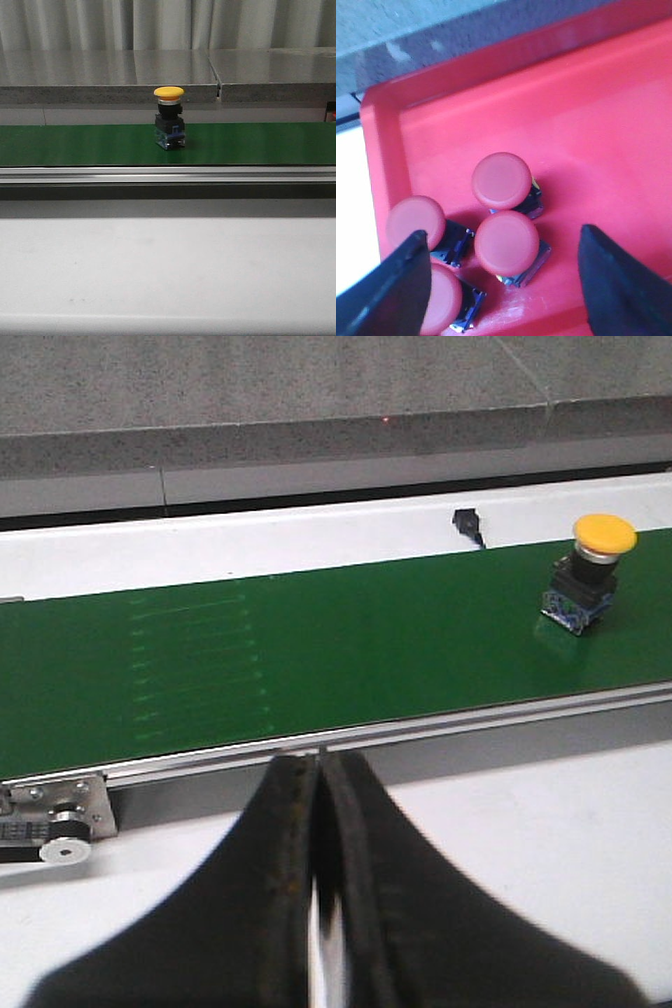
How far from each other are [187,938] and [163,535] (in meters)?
0.607

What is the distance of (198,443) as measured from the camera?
599mm

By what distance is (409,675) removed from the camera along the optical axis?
439 mm

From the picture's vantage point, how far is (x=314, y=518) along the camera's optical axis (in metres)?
0.667

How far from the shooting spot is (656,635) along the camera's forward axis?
0.470m

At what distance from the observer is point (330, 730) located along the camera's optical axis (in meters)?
0.408

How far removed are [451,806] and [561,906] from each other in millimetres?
85

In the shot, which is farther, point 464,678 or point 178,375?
point 178,375

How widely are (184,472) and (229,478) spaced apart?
4.3cm

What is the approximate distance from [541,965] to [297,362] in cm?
70.9

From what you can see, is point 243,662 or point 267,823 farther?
point 243,662

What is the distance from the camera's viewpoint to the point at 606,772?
48.2 cm

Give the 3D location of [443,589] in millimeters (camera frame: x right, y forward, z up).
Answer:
(77, 495, 59)

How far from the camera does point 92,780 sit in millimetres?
383

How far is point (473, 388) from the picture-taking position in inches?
26.02

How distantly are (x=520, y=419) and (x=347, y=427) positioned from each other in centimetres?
16.8

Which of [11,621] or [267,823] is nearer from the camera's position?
[267,823]

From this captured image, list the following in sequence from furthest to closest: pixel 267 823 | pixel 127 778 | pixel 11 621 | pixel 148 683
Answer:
1. pixel 11 621
2. pixel 148 683
3. pixel 127 778
4. pixel 267 823

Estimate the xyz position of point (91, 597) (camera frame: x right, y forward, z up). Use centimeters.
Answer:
(-17.1, 47.3, 5.2)

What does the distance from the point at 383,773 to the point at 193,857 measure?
136 mm

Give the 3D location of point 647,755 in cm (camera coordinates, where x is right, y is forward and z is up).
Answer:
(21.7, 49.2, -5.8)

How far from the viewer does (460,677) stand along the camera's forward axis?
1.441 feet

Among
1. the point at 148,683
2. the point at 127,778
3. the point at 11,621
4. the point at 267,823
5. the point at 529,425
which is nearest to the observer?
the point at 267,823
